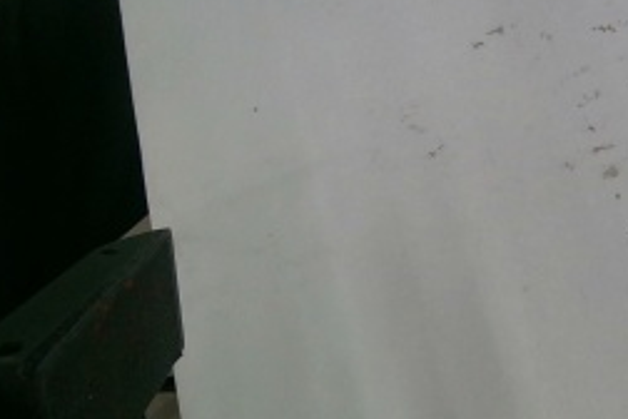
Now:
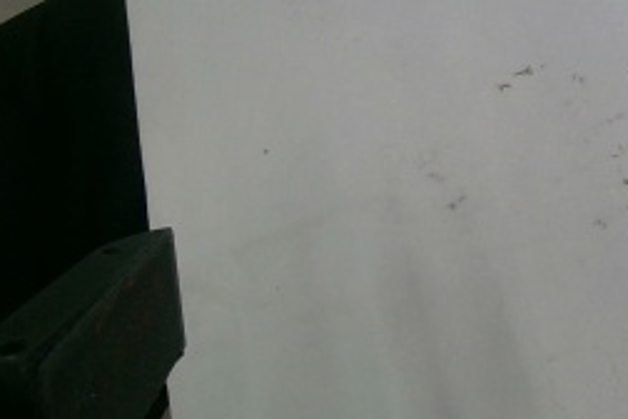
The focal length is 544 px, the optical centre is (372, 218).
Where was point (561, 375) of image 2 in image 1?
[535, 303]
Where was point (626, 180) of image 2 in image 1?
[591, 127]
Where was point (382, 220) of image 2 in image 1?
[367, 169]
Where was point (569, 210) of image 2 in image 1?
[539, 155]
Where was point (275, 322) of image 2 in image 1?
[268, 267]
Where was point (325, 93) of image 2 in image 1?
[310, 54]
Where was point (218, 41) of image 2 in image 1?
[206, 7]
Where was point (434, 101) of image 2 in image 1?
[413, 59]
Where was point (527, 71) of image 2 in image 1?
[498, 30]
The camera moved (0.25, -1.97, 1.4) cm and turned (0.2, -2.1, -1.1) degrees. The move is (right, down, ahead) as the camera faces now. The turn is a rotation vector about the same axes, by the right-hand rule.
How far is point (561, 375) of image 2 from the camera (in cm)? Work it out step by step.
Match in image 1: (535, 303)
Lens distortion: small
With the camera's turn undone = (535, 303) rotated by (-0.2, 2.1, 1.1) degrees = (555, 309)
Disparity in y = 309 - 375 = -66 px
Pixels from centre = 309 - 218 = 91 px
Depth = (focal length · move down - pixels from centre · move ahead) / disparity = (544 · (-1.97) - 91 · 1.4) / (-66) = (-1071.68 - 127.4) / (-66) = -1199.08 / (-66) = 18.2 cm
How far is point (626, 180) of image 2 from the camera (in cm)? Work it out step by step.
Match in image 1: (591, 127)
Lens distortion: small
With the camera's turn undone = (591, 127) rotated by (-0.2, 2.1, 1.1) degrees = (616, 132)
Disparity in y = 132 - 180 = -48 px
Pixels from centre = 132 - 218 = -86 px
Depth = (focal length · move down - pixels from centre · move ahead) / disparity = (544 · (-1.97) - (-86) · 1.4) / (-48) = (-1071.68 - (-120.4)) / (-48) = -951.28 / (-48) = 19.8 cm
